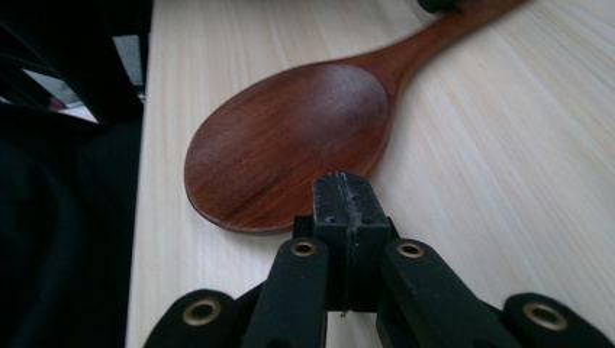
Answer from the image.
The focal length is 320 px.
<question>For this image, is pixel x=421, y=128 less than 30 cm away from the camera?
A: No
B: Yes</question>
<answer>B</answer>
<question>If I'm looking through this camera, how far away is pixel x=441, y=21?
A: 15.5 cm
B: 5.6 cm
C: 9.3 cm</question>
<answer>A</answer>
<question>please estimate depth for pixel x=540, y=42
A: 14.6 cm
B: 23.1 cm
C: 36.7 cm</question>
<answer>A</answer>
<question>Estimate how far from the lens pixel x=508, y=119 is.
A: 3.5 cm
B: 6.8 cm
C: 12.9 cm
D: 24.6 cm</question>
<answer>C</answer>
